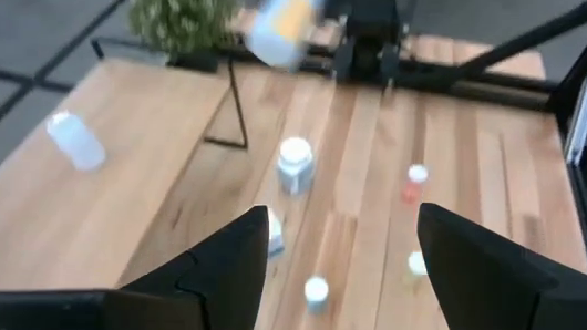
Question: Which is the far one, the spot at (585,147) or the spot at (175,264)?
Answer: the spot at (585,147)

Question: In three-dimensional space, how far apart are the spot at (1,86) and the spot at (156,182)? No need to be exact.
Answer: approx. 211 centimeters

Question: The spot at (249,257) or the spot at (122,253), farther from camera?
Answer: the spot at (122,253)

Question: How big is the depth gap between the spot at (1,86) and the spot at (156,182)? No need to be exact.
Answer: approx. 154 centimeters

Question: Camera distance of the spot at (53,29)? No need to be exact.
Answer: approx. 225 centimeters

